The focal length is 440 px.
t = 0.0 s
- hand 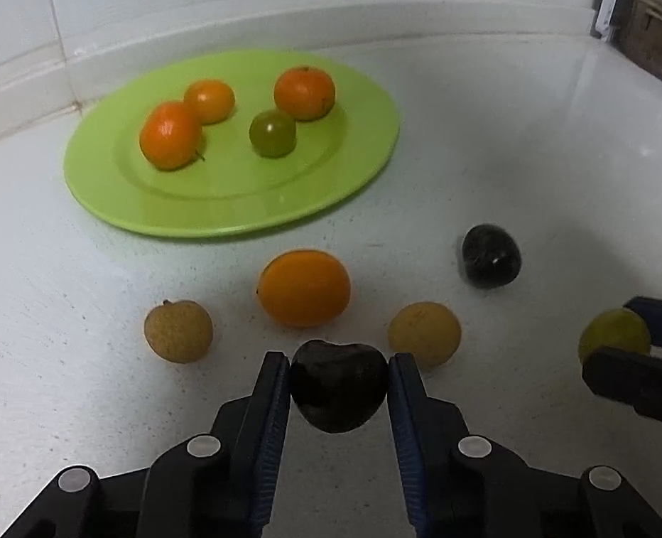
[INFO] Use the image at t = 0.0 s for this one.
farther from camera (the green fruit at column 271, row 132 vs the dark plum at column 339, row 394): The green fruit.
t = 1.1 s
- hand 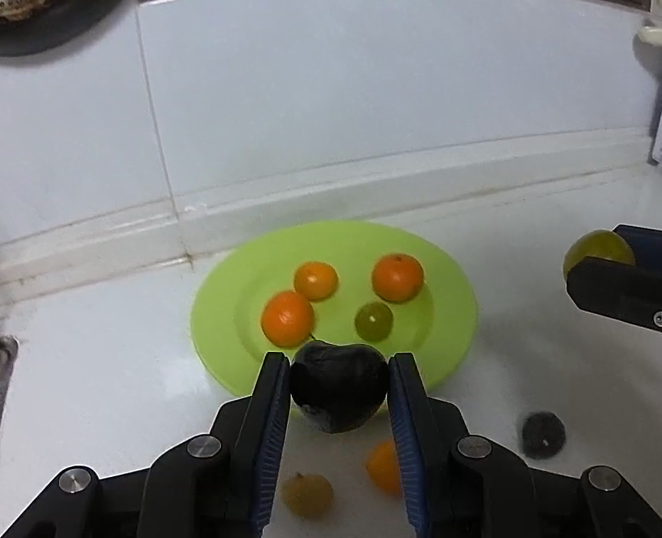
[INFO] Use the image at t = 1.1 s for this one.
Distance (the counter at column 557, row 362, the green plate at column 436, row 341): 9.5 centimeters.
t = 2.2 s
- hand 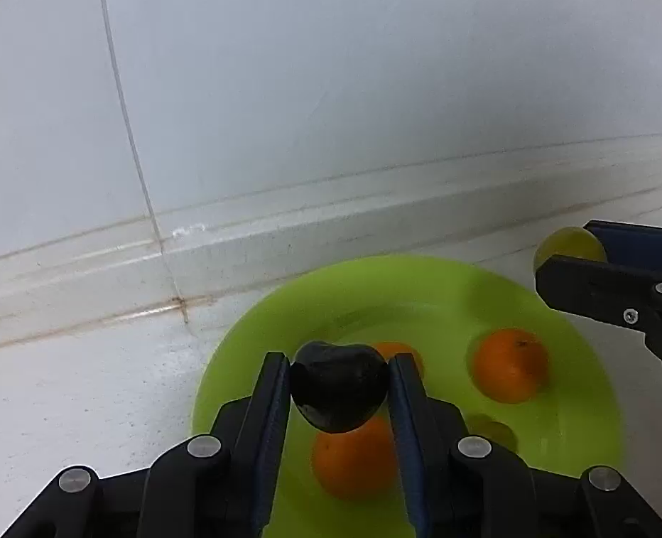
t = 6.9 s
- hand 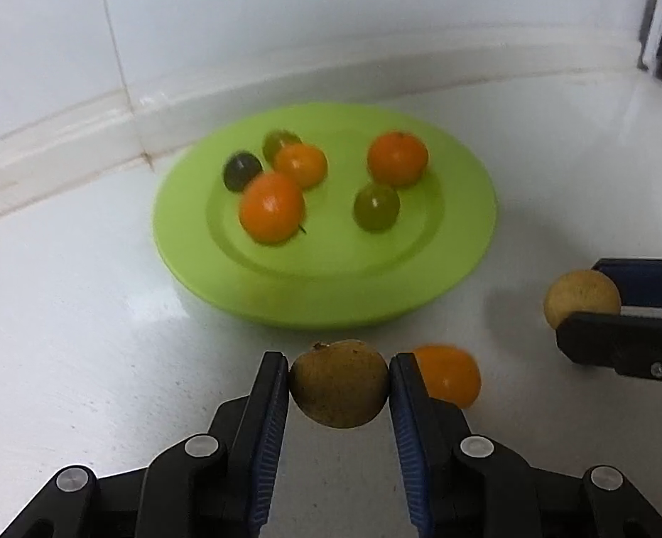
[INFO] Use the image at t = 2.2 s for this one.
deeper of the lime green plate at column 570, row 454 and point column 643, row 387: Point column 643, row 387.
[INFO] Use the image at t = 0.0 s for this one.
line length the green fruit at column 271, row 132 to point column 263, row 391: 17.5 centimeters.
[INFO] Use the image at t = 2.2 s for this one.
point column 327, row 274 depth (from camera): 26.6 centimeters.
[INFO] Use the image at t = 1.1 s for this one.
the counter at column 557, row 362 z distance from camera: 28.7 centimeters.
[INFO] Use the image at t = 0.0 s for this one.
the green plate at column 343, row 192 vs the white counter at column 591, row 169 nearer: The green plate.
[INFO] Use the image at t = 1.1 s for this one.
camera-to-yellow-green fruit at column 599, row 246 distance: 13.5 centimeters.
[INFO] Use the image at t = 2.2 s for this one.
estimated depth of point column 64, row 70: 17.4 centimeters.
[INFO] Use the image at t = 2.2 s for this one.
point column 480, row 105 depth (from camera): 27.0 centimeters.
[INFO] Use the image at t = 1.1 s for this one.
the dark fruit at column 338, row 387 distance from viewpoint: 11.2 centimeters.
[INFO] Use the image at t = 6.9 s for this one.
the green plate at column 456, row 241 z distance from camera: 23.9 centimeters.
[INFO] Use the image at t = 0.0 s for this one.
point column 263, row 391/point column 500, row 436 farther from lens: Point column 500, row 436.
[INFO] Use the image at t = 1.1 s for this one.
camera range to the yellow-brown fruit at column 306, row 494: 20.6 centimeters.
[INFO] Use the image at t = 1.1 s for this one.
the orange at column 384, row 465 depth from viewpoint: 21.4 centimeters.
